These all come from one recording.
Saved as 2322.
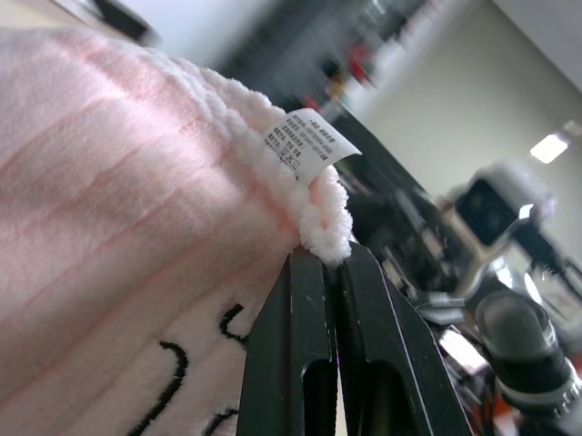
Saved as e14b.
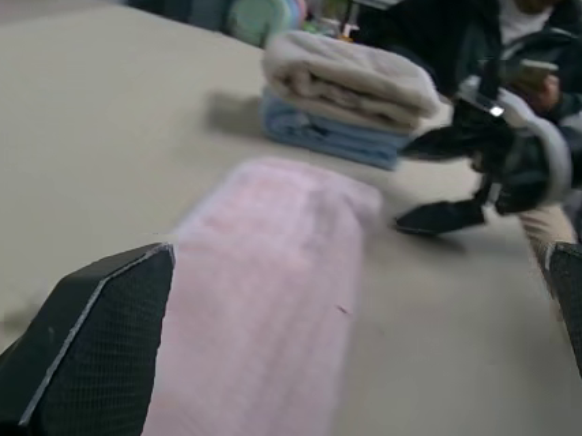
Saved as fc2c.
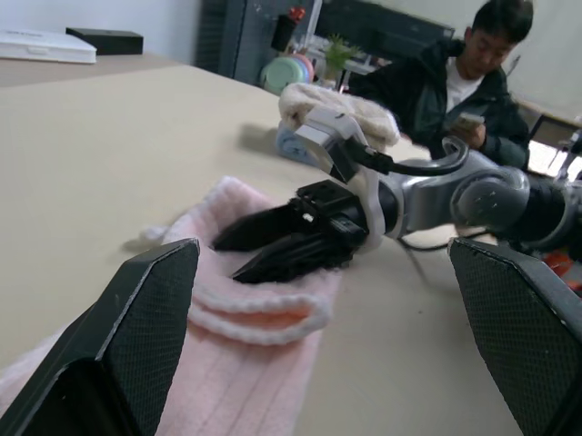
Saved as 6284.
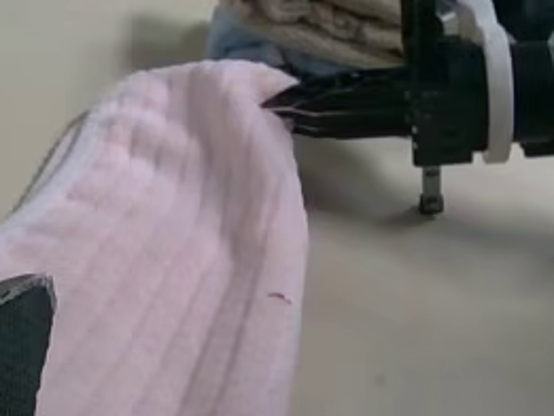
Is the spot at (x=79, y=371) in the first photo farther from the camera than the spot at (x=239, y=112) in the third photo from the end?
no
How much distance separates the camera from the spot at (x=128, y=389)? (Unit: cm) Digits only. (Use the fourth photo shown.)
24.7
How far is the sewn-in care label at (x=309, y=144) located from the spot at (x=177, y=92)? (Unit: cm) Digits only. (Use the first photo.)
4.2
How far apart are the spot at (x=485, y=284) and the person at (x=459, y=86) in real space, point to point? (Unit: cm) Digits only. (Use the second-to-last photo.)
135.2
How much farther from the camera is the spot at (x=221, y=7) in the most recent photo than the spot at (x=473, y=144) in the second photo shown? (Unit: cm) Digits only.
10.3
